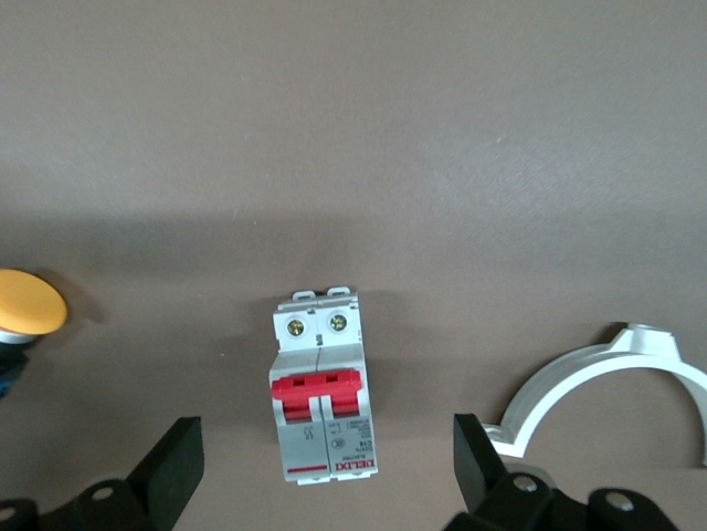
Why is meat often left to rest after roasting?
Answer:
Resting helps the meat keep more of its juices when it is cut.
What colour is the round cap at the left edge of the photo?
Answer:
The round cap is yellow-orange.
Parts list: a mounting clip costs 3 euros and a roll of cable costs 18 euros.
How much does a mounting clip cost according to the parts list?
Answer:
A mounting clip costs 3 euros.
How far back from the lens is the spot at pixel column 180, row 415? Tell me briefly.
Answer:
Depth: 219 millimetres.
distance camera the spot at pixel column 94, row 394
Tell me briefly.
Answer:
Maybe 217 millimetres.
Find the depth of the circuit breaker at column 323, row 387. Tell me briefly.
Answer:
145 millimetres.
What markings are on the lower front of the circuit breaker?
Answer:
It has small printed text and a short red line.
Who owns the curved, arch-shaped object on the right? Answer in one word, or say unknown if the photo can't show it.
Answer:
Unknown
